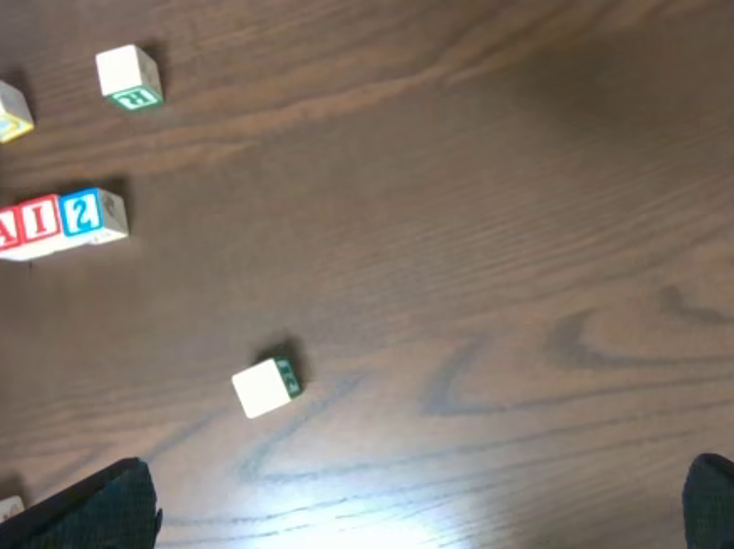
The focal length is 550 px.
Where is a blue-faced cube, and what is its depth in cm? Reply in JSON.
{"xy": [89, 208], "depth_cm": 36.9}
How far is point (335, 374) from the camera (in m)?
0.377
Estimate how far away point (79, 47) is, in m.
0.410
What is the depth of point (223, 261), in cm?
38.9
